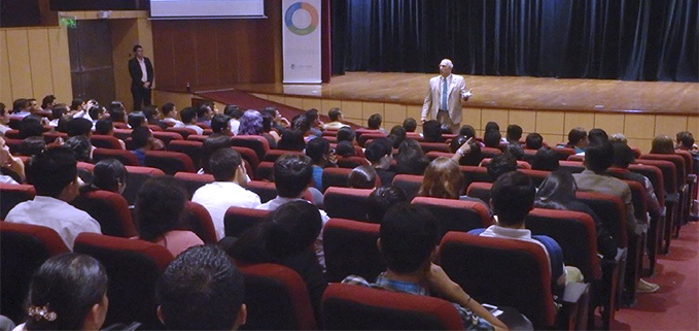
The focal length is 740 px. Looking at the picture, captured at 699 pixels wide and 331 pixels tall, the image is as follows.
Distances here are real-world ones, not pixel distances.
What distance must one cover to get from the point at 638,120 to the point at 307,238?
7.12 metres

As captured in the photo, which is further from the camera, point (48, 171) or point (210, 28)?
point (210, 28)

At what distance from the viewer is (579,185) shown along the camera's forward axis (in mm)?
3930

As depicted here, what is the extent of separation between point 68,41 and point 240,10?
2607 millimetres

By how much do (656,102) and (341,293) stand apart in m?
8.92

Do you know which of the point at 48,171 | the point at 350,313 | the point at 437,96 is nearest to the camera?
the point at 350,313

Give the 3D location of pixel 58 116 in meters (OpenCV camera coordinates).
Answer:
(-2.74, -0.47, 6.99)

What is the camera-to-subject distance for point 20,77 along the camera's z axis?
9008 mm

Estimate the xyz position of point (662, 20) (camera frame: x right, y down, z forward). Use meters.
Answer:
(5.47, -2.54, 12.98)

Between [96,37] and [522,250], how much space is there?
33.1 feet

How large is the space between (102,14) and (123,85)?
1.38 m

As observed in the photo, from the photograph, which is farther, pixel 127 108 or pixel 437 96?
pixel 127 108

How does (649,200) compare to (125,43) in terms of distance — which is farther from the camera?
(125,43)

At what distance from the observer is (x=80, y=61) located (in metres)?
10.9

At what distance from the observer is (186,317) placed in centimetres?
156

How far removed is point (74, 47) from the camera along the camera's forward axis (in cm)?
1078

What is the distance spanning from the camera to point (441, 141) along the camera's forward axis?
640 centimetres

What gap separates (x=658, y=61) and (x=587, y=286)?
11.5 meters

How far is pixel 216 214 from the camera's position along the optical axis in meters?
3.29

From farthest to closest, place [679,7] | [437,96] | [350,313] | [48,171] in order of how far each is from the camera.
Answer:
[679,7], [437,96], [48,171], [350,313]

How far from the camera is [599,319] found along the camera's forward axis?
3.61m

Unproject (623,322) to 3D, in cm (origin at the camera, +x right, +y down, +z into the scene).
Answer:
(131, 75, 356)

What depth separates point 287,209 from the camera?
230 centimetres
